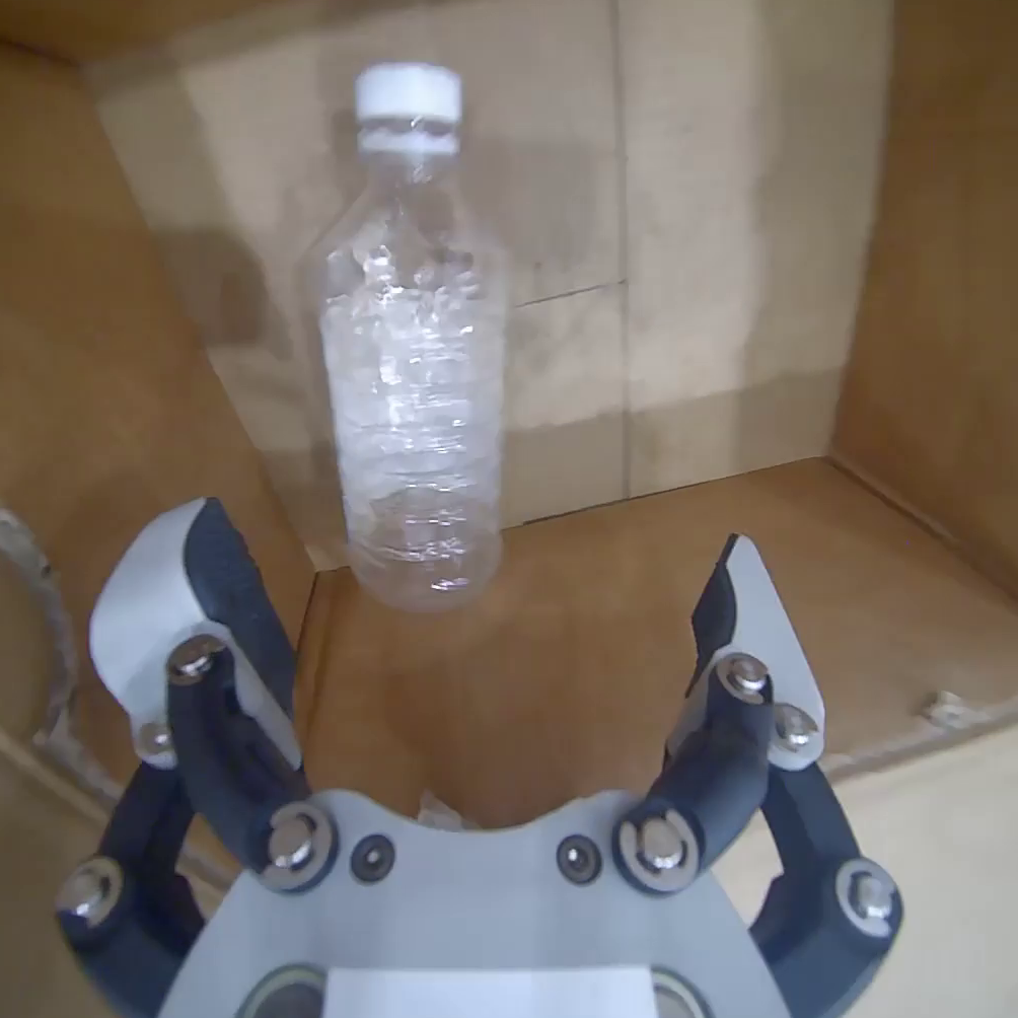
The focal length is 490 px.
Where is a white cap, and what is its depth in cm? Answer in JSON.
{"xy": [388, 89], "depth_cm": 12.9}
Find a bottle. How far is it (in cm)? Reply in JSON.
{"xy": [411, 279], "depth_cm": 15.0}
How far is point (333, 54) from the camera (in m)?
0.154
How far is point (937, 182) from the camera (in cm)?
16.7
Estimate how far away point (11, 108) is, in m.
0.118
